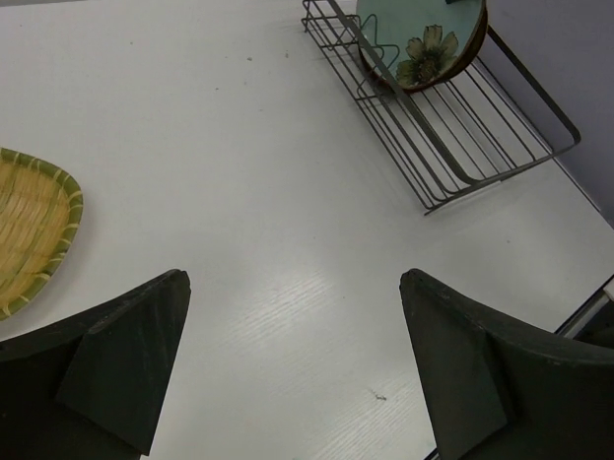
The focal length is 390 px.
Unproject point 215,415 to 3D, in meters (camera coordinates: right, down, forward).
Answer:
(-0.083, 0.167, 0.344)

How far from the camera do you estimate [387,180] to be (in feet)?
1.742

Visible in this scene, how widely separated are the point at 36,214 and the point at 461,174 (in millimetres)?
437

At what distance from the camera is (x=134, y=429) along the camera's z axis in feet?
0.343

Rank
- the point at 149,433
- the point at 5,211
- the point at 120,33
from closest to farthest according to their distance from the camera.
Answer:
the point at 149,433 → the point at 5,211 → the point at 120,33

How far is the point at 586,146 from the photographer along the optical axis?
0.675 m

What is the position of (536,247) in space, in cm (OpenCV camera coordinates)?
(33.8, 2.6, 55.9)

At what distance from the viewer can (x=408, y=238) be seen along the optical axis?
0.497m

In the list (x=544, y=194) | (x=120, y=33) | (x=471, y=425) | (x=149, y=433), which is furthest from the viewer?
(x=544, y=194)

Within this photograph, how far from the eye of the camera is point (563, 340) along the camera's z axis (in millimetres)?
78

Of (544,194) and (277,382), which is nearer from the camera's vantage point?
(277,382)

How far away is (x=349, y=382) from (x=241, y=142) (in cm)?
31.1

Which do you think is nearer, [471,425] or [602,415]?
[602,415]

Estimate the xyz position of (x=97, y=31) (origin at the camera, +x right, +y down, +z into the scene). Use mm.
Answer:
(-275, -260, 503)

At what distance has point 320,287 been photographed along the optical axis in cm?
43.1

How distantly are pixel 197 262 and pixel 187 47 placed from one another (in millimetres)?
321

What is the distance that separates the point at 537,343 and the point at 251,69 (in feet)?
1.818

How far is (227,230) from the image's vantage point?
42.9 cm

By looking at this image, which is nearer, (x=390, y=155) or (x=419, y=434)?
(x=419, y=434)

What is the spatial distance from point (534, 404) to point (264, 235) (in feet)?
1.268

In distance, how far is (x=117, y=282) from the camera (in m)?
0.372

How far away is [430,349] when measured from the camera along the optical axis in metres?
0.118

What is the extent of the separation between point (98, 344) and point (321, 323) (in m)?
0.340
